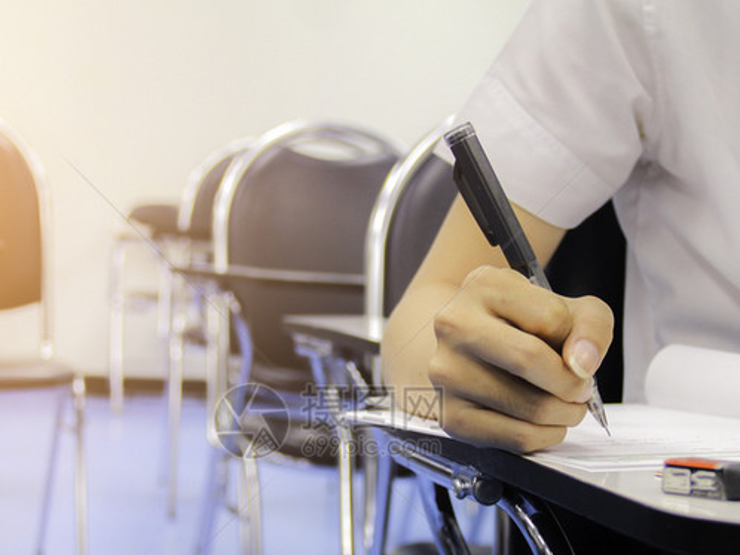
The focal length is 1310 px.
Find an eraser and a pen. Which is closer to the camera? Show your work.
Eraser: at (712, 478), depth ≈ 50.1 cm
Pen: at (500, 221), depth ≈ 60.2 cm
Depths: 50.1 < 60.2
Answer: eraser
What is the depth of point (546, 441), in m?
0.570
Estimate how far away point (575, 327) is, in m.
0.554
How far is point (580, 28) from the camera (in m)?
0.799
